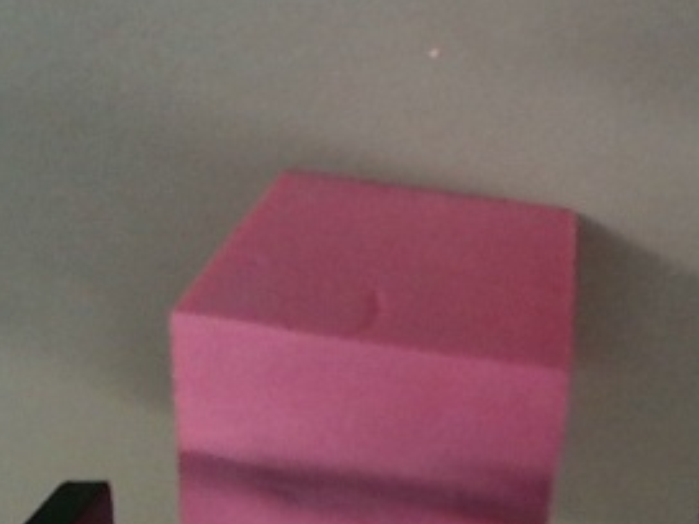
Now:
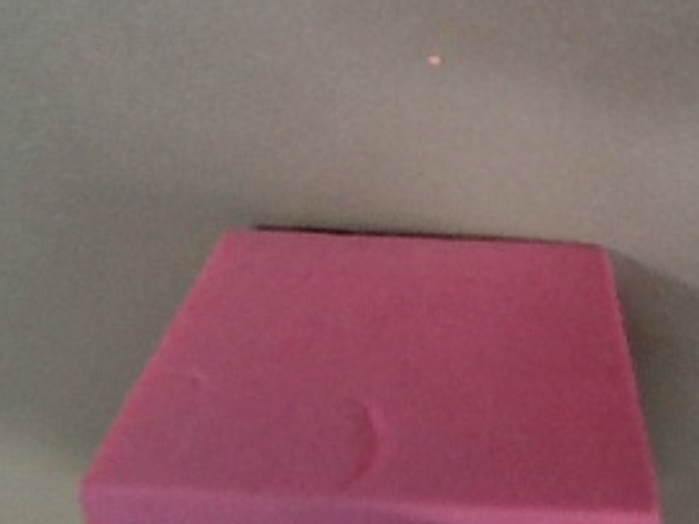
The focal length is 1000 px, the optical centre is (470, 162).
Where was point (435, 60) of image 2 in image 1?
[434, 53]
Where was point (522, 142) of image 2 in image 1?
[502, 117]
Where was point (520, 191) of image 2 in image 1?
[501, 156]
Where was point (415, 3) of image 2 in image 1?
[418, 9]
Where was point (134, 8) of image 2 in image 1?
[200, 15]
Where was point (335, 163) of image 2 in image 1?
[356, 135]
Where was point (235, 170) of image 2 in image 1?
[276, 143]
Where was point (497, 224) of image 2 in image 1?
[483, 183]
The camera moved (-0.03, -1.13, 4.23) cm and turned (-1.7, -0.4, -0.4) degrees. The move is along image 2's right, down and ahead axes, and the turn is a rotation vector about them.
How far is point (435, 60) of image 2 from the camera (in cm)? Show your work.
Match in image 1: (434, 53)
Lens distortion: small
Without the rotation = (434, 53) rotated by (1.7, 0.4, 0.4) degrees = (442, 23)
Shift in y = 23 - 60 = -37 px
Pixels from centre = 23 - 162 = -139 px
Depth = (focal length * move down - pixels from centre * move ahead) / shift = (1000 * (-1.13) - (-139) * 4.23) / (-37) = (-1130 - (-587.97)) / (-37) = -542.03 / (-37) = 14.6 cm
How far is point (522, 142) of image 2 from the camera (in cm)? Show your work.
Match in image 1: (502, 117)
Lens distortion: small
Without the rotation = (502, 117) rotated by (1.7, 0.4, 0.4) degrees = (509, 87)
Shift in y = 87 - 142 = -55 px
Pixels from centre = 87 - 162 = -75 px
Depth = (focal length * move down - pixels from centre * move ahead) / shift = (1000 * (-1.13) - (-75) * 4.23) / (-55) = (-1130 - (-317.25)) / (-55) = -812.75 / (-55) = 14.8 cm
